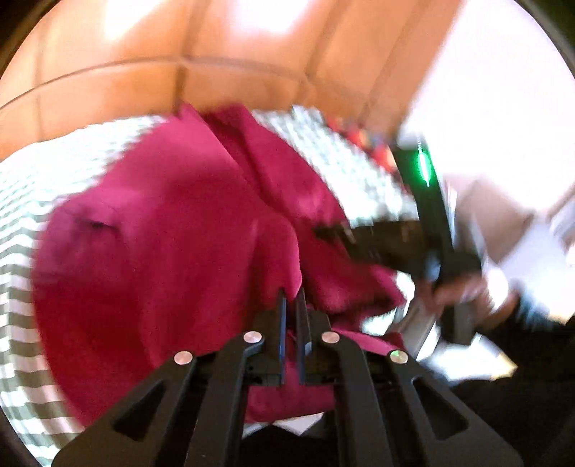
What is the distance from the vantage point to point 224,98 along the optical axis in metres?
0.510

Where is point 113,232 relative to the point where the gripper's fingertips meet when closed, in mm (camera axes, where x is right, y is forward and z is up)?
(-150, 18, 43)

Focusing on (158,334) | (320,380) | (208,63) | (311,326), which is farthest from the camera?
(208,63)

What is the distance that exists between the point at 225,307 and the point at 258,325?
5.2 centimetres

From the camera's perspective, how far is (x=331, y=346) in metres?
0.068

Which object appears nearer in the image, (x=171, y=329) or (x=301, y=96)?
(x=171, y=329)

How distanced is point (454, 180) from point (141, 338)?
148.9 centimetres

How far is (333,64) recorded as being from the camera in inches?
22.50

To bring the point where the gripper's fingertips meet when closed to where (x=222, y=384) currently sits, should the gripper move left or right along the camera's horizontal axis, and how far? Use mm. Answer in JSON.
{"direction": "left", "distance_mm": 18}

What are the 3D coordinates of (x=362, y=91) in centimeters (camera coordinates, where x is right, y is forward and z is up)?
(32.1, 73.8, 63.5)

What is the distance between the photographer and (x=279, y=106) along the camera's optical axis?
63.3 centimetres

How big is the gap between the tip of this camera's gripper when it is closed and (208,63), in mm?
581

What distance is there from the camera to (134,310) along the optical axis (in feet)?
0.389

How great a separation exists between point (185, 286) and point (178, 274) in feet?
0.040

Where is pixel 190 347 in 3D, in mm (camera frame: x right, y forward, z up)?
(-57, 111, -62)

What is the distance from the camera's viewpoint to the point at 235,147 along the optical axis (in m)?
0.372

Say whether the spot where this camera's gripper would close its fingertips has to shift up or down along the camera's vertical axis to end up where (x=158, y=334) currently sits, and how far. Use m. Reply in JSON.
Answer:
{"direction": "down", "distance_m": 0.023}

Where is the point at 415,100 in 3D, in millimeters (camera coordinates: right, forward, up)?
(750, 928, 827)

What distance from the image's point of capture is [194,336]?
4.53 inches

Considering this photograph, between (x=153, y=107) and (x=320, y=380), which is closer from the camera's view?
(x=320, y=380)

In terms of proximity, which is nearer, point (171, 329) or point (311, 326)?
point (311, 326)

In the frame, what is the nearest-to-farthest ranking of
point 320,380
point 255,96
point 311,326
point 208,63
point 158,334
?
point 320,380
point 311,326
point 158,334
point 208,63
point 255,96

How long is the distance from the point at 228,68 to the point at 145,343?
0.619 metres

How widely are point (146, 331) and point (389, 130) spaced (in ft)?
4.436

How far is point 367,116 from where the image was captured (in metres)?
0.885

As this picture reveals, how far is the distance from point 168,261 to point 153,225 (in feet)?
0.145

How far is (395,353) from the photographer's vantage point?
0.200 feet
